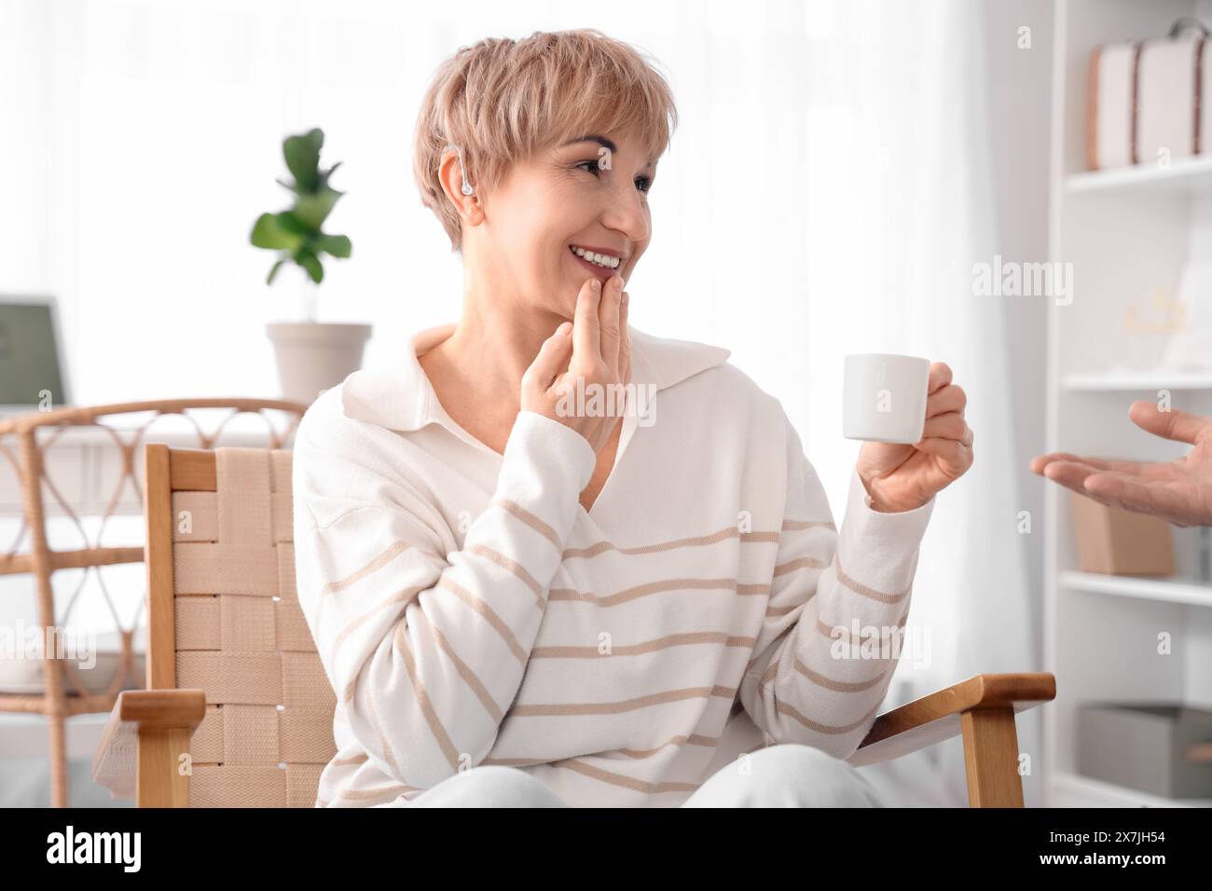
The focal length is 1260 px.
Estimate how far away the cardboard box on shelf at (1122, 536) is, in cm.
272.3
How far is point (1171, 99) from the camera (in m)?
2.555
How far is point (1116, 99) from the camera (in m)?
2.654
